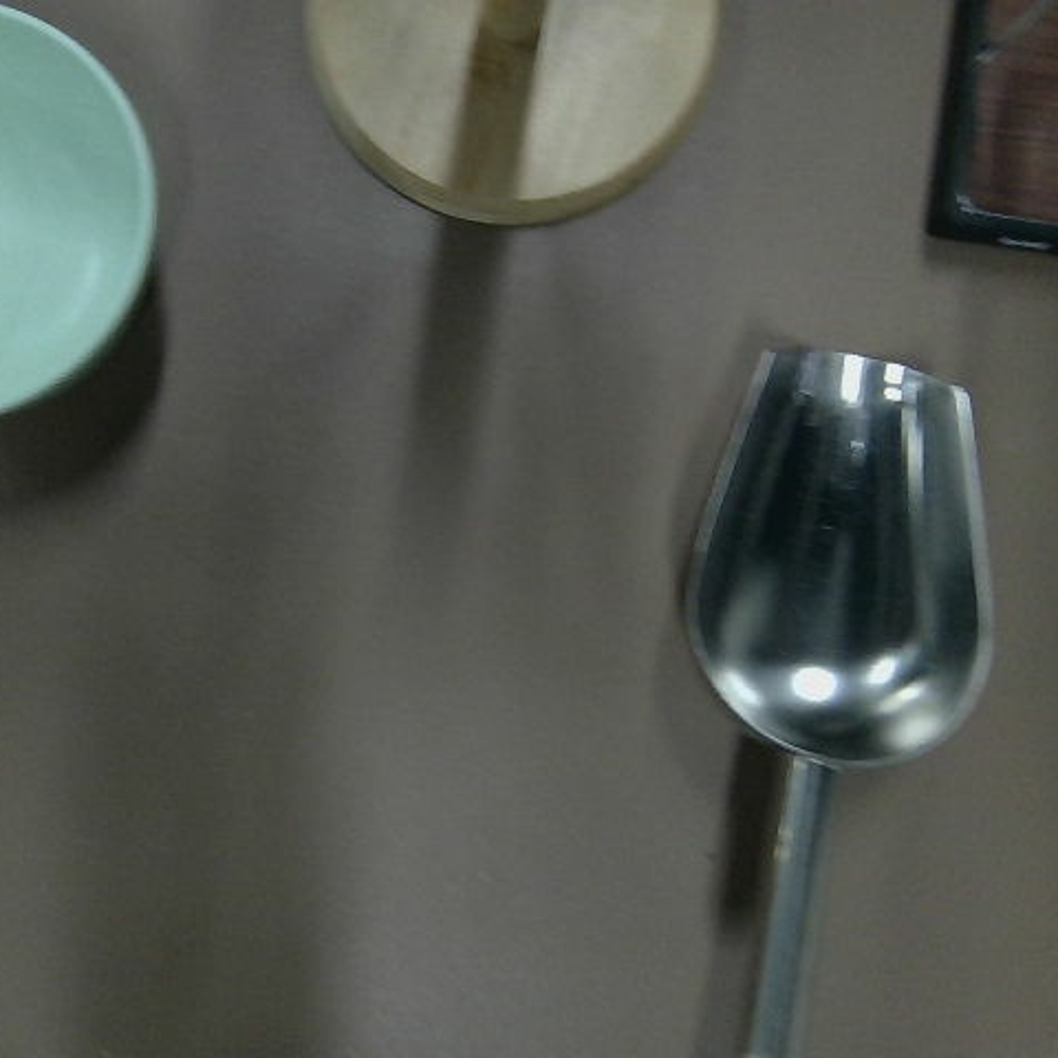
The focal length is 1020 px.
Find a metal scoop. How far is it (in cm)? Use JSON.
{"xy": [838, 574], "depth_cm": 34.8}
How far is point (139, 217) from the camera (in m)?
0.316
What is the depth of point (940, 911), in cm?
37.4
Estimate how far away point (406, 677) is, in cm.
36.8
